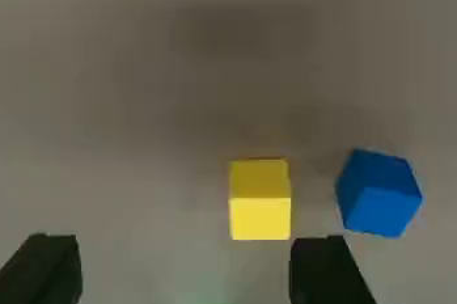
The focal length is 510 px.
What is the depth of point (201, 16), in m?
0.36
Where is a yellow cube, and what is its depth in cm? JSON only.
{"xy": [259, 181], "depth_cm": 41.0}
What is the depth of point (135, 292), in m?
0.55
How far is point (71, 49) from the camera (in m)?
0.38
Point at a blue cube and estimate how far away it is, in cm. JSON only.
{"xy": [379, 194], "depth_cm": 39.0}
